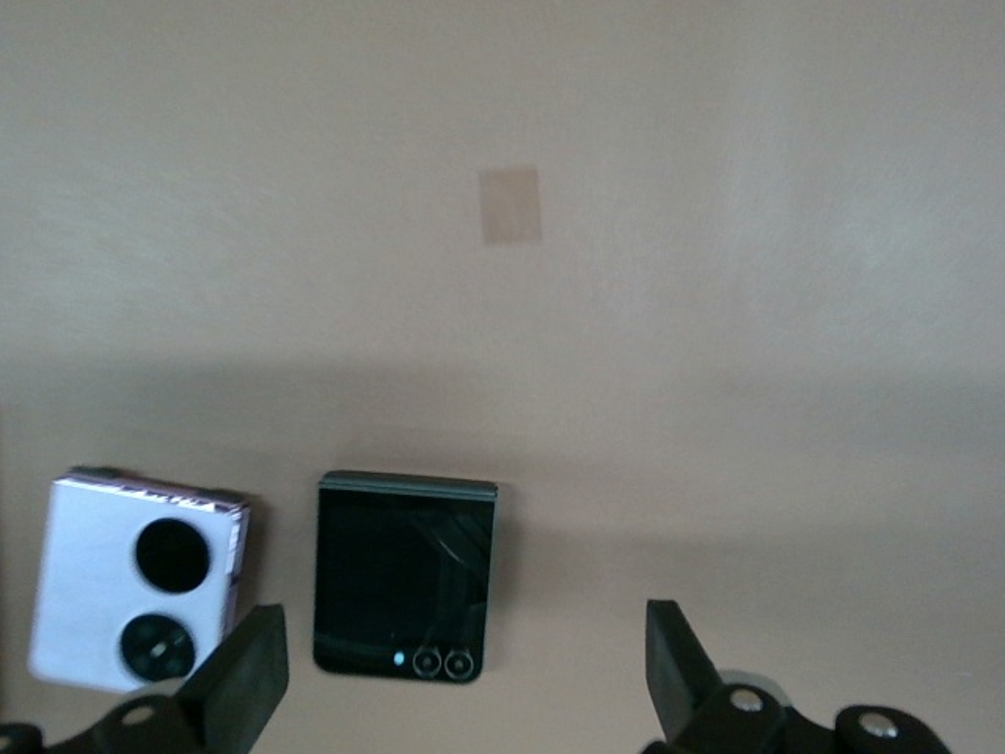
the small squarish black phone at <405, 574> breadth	2.7 inches
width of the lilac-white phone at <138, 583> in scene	3.1 inches
